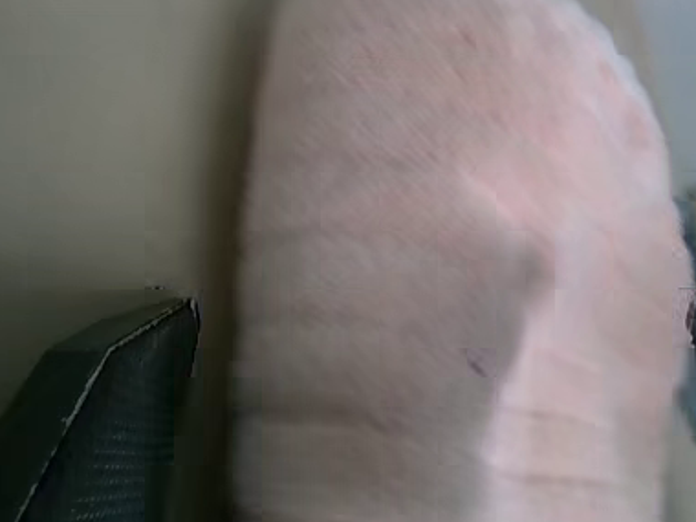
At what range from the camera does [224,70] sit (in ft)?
0.39

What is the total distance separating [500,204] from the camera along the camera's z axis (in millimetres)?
107

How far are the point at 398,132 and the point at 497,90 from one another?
0.02 m

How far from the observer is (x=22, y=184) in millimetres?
84

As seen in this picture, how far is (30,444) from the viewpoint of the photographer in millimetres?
64

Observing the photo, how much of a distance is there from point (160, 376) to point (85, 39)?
4.7cm

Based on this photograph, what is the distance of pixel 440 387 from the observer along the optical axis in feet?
0.30

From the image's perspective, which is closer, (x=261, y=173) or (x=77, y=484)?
(x=77, y=484)

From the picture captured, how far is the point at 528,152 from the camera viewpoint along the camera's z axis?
0.11 m

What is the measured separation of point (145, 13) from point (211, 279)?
0.135 feet

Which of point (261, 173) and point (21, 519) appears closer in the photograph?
point (21, 519)

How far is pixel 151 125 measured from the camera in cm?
10.2

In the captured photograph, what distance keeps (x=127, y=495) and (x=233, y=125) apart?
0.06 meters

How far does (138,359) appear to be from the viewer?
3.14 inches

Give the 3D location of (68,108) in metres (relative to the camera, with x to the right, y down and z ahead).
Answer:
(-0.035, -0.019, 0.092)

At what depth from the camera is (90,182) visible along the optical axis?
9.2 cm

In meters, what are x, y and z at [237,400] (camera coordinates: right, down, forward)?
(-0.014, 0.018, 0.095)

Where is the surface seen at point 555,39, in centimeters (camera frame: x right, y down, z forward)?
(3.5, -3.7, 11.9)

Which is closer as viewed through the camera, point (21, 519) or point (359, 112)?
point (21, 519)

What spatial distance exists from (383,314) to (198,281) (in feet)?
0.09

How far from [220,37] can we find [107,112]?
3.1 centimetres
